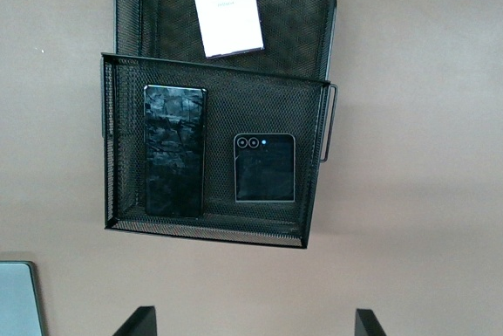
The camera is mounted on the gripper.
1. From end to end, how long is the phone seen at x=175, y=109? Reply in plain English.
Tip to tip, the phone seen at x=175, y=109 measures about 15.3 cm.
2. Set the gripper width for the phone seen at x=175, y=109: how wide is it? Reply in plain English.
To fit around the phone seen at x=175, y=109, the fingers should spread 6.7 cm.
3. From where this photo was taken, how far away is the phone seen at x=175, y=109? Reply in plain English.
In camera coordinates, the phone seen at x=175, y=109 has a depth of 38.3 cm.
